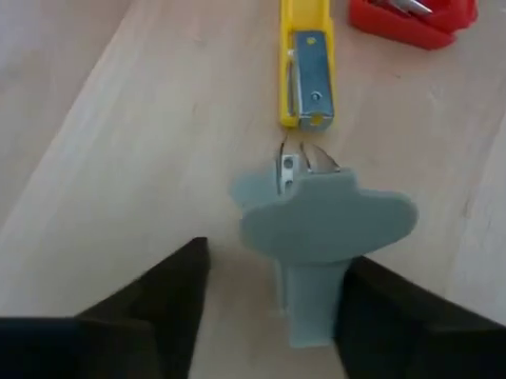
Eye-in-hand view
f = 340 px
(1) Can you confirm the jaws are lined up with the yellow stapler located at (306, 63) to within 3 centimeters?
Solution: No.
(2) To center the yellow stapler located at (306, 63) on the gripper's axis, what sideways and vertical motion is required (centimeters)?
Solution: 1.4 right, 5.7 up
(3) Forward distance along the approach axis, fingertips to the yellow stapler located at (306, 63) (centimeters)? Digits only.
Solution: 1.8
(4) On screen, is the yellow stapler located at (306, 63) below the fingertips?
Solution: No.
